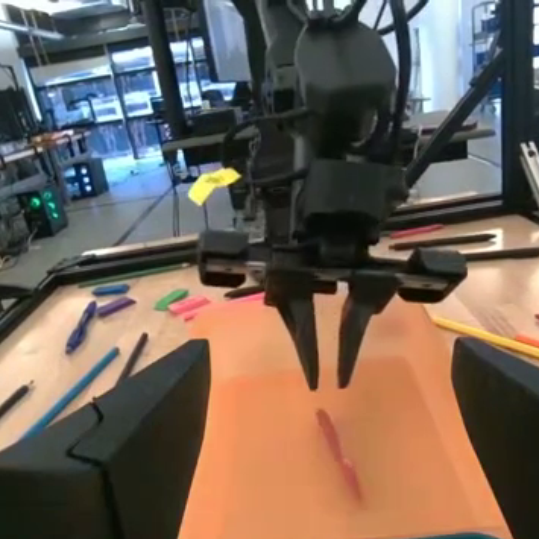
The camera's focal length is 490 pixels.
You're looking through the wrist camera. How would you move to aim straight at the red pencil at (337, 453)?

Right by 2.2 cm and down by 17.0 cm.

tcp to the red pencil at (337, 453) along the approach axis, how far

17.6 cm.

